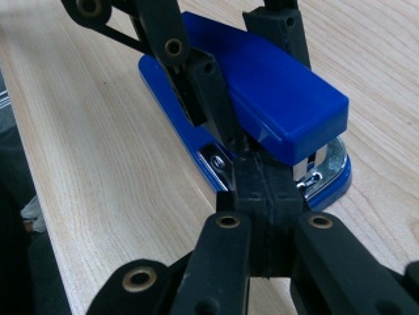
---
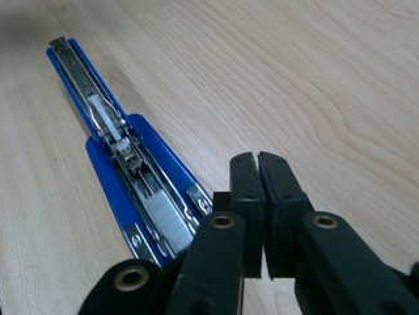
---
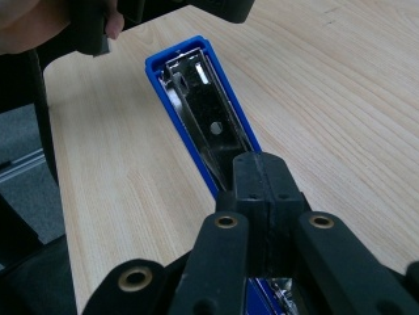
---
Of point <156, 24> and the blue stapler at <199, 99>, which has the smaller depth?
The blue stapler at <199, 99>

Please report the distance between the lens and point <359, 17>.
28.6 cm

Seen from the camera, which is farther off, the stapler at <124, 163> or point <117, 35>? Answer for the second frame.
Point <117, 35>

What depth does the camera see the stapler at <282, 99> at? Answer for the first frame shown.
8.1 cm

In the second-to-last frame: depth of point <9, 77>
28.5 cm

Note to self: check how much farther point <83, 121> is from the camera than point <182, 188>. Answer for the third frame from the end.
3.6 cm

